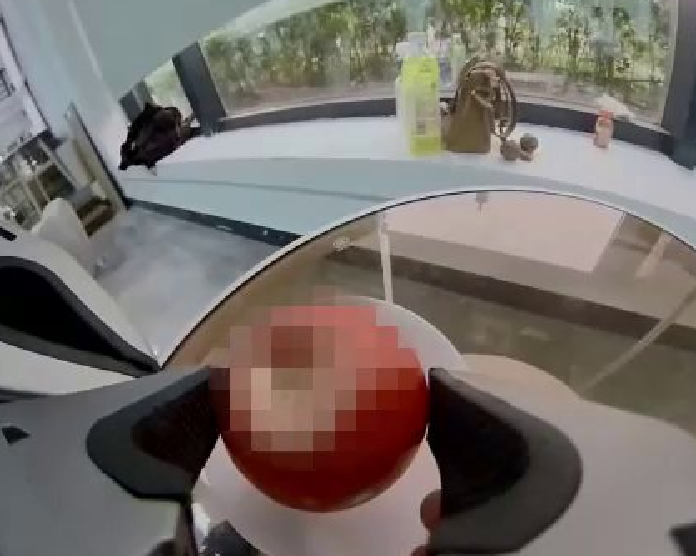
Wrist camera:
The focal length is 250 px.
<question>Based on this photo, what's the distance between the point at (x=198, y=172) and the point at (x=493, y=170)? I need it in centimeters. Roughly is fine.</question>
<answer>101 cm</answer>
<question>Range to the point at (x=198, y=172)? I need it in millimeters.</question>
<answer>859 mm</answer>
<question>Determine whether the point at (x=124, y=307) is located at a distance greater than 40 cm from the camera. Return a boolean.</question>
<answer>True</answer>
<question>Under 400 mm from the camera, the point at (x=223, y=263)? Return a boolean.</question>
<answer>False</answer>
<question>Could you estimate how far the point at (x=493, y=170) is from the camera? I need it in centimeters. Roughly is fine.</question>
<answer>42 cm</answer>
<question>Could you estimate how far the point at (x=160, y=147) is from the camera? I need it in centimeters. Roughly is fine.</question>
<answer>96 cm</answer>
